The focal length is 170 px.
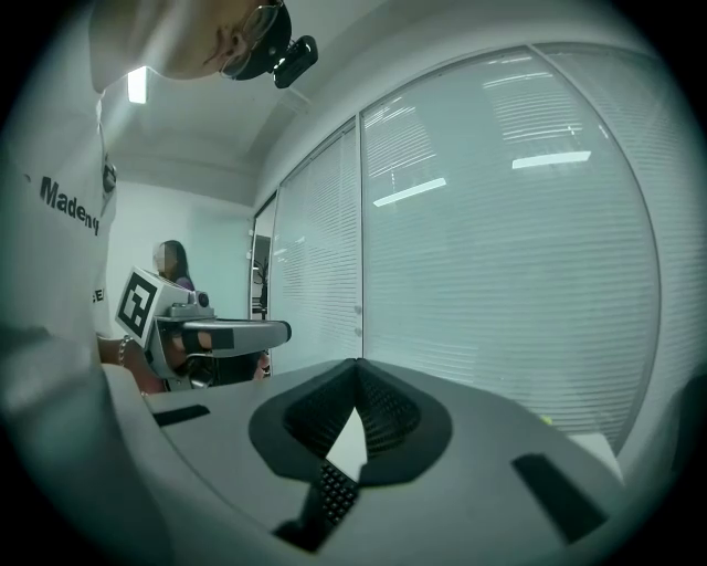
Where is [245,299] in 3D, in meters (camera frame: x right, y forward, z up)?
(-1.456, 2.019, -0.241)

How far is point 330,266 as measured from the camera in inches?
34.19

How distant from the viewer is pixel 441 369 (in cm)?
48.5

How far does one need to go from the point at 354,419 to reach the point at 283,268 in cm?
110.0

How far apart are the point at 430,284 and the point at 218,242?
2349 millimetres

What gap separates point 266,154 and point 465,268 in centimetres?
302.5

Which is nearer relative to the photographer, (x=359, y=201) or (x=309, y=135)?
(x=359, y=201)

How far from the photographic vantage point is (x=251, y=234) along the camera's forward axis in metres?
2.061

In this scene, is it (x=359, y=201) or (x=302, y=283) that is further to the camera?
(x=302, y=283)

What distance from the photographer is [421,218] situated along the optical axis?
0.556 metres

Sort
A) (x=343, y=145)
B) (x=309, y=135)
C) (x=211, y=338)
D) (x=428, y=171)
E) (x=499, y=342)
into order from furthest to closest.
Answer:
(x=309, y=135)
(x=343, y=145)
(x=428, y=171)
(x=499, y=342)
(x=211, y=338)

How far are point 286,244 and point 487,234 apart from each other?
1246 mm

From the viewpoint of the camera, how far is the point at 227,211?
1.793 meters

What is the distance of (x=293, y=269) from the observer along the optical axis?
1.138 meters

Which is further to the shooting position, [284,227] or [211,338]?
[284,227]

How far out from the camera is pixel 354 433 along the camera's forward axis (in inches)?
17.49

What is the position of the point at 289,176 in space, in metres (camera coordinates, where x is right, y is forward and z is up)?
(-0.585, 1.329, 0.958)

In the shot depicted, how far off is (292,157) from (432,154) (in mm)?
1391

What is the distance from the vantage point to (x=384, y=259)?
0.656m

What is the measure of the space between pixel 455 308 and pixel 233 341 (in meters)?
0.551

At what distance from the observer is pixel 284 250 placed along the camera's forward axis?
125.3 centimetres

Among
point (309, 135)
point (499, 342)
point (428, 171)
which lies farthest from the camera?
point (309, 135)

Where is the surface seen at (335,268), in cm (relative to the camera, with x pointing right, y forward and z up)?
(-9.6, 84.6, 6.7)
